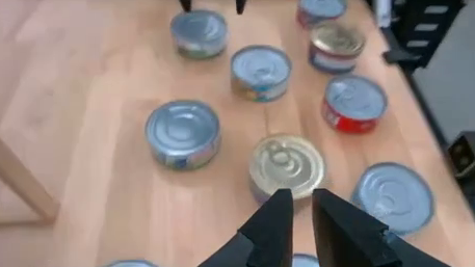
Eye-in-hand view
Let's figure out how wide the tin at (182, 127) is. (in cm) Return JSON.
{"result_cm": 8.3}
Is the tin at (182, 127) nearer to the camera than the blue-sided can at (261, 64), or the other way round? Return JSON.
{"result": "tin"}
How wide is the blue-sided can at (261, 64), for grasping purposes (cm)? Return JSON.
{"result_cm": 8.1}
